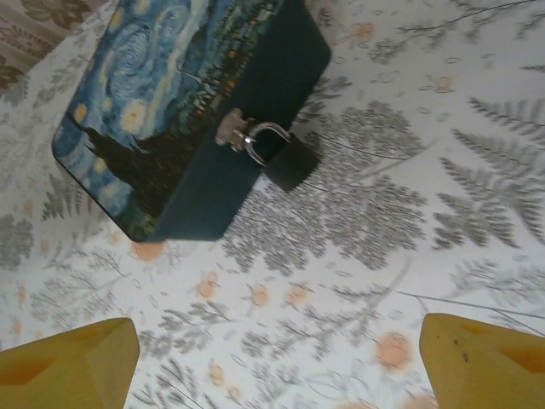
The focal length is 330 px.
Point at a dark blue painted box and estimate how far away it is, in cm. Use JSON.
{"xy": [174, 63], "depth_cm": 19.6}
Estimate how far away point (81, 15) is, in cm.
39.4
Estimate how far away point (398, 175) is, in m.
0.205
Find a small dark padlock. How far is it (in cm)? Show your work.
Position in the image: (292, 165)
Edges: (264, 168), (295, 136)
Apparent size = √((295 − 264)² + (168 − 136)²) = 45 px
True size ≈ 2.8 cm
Depth = focal length × true size / apparent size = 330 × 2.8 / 45 = 20.5 cm
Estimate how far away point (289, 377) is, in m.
0.219
